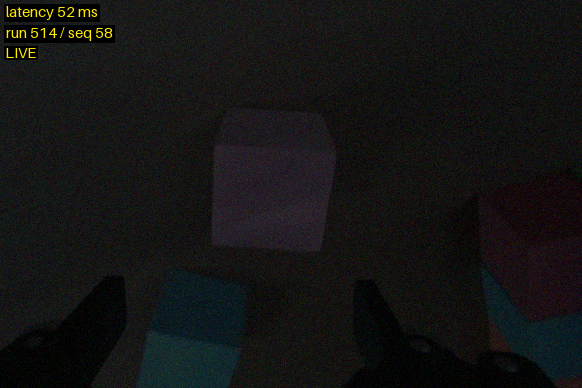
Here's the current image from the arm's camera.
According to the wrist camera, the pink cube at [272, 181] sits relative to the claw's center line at 1.8 in up.
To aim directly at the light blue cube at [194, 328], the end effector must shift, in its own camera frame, down.
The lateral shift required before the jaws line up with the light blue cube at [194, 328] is 1.4 in left.
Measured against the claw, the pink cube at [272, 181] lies right.
